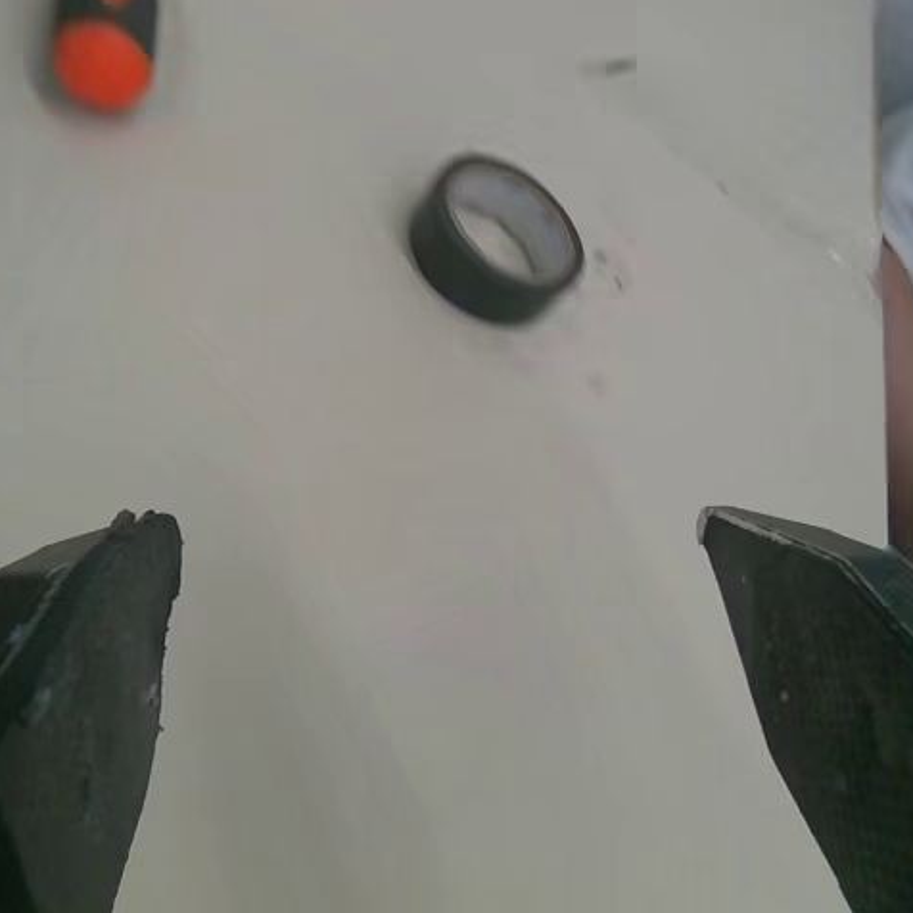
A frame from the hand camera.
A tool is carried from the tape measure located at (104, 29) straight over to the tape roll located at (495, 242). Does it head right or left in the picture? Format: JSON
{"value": "right"}
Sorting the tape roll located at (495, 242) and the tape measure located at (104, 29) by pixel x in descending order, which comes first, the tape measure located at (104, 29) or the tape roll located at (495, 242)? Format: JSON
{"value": "the tape roll"}
